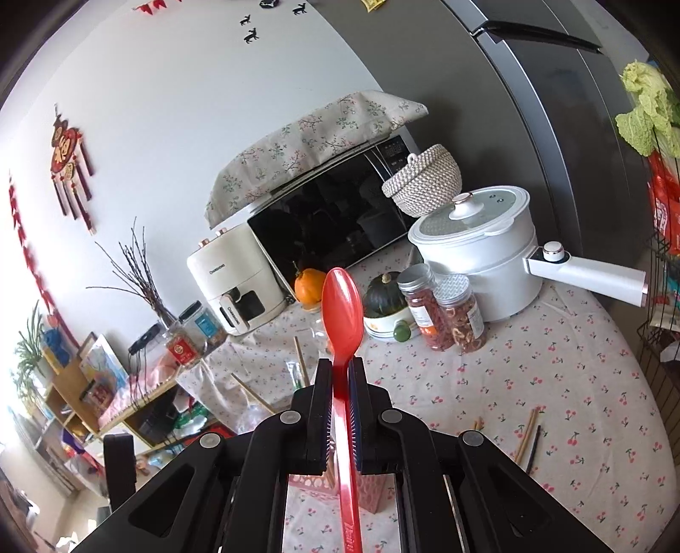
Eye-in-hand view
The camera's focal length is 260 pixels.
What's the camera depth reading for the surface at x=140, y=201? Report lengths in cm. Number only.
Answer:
76.6
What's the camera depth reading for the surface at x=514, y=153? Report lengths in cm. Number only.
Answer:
43.6
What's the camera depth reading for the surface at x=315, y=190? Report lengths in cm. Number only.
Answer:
58.4
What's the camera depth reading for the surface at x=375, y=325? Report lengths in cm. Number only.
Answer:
49.9
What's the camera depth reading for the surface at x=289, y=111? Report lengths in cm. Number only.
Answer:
76.3
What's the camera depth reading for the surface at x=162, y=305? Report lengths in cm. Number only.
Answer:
87.5
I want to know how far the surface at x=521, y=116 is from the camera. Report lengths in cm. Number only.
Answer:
34.4
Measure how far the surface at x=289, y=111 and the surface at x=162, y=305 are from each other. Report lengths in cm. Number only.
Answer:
89.4
